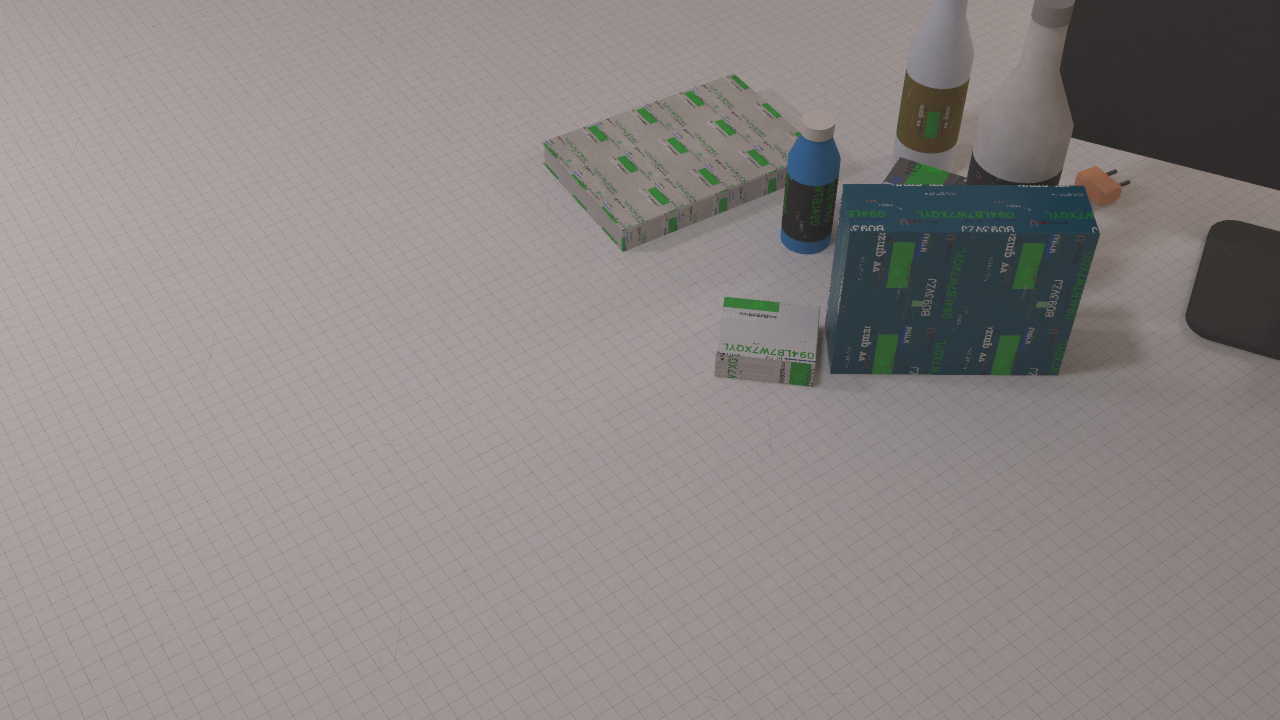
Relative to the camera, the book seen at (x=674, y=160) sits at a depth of 1.43m.
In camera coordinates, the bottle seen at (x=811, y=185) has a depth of 1.31m.
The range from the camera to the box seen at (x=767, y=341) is 1.25m.
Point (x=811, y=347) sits 1.24m from the camera.
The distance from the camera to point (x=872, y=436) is 1.21m.
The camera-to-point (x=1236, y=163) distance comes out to 1.26m.
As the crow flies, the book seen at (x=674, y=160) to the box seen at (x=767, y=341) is 0.26m.
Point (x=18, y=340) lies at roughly 1.29m from the camera.
